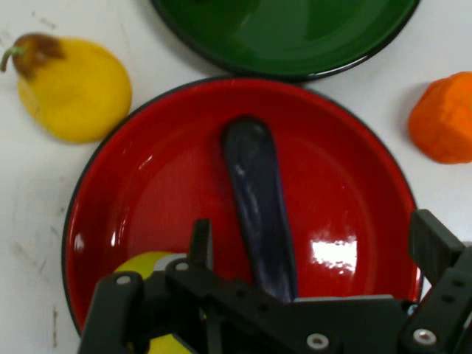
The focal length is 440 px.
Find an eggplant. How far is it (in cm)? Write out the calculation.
Location: (257, 206)
Edge pixels: (238, 215), (284, 205)
Size in pixels = sqrt((284 - 238)**2 + (215 - 205)**2) = 47 px
Real size ~ 3.1 cm
Distance from the camera = focal length * real size / size in pixels = 440 * 3.1 / 47 = 29.0 cm
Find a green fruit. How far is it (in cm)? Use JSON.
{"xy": [148, 262], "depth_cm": 25.9}
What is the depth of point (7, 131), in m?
0.33
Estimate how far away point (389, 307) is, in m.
0.11
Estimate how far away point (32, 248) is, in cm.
32.0
